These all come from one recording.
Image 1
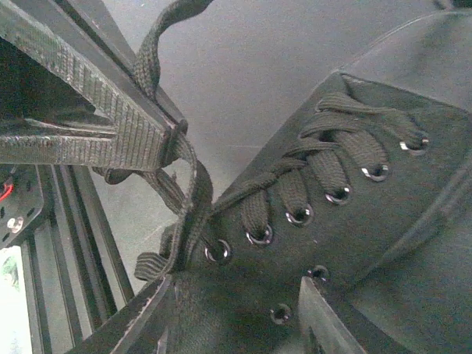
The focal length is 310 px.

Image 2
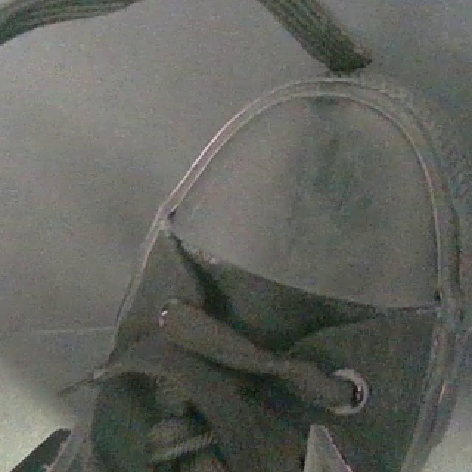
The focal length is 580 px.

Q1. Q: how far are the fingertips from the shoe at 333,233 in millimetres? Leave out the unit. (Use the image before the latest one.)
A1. 43

